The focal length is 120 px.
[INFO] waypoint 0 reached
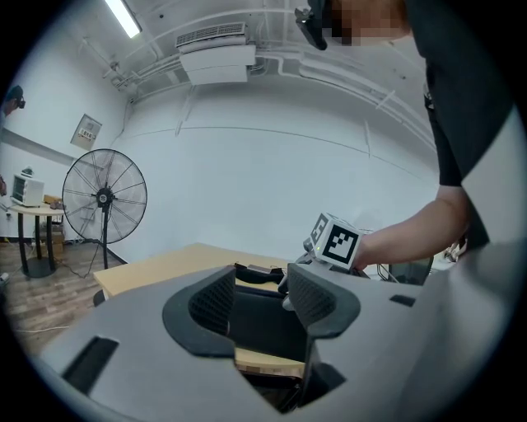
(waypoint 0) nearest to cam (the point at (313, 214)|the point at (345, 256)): The point at (345, 256).
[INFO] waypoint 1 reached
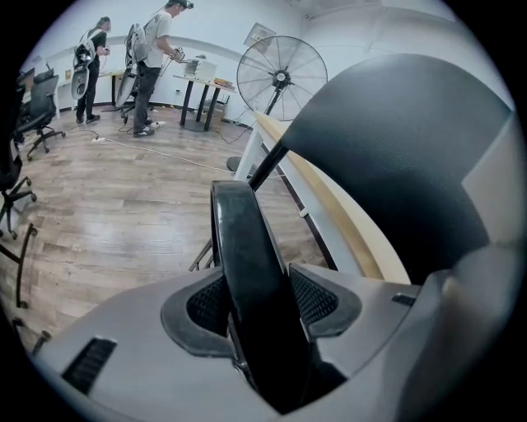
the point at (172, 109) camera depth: 1.91 metres.
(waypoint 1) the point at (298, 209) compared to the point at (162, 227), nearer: The point at (162, 227).
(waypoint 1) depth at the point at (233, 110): 2.41 metres.
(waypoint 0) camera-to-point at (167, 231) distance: 1.30 metres.
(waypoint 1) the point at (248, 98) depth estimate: 0.95 metres.
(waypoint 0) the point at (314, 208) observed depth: 1.30 metres.
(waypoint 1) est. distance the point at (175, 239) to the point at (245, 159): 0.66 metres.
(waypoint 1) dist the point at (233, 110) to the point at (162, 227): 2.94 metres.
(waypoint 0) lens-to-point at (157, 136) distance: 1.45 metres.
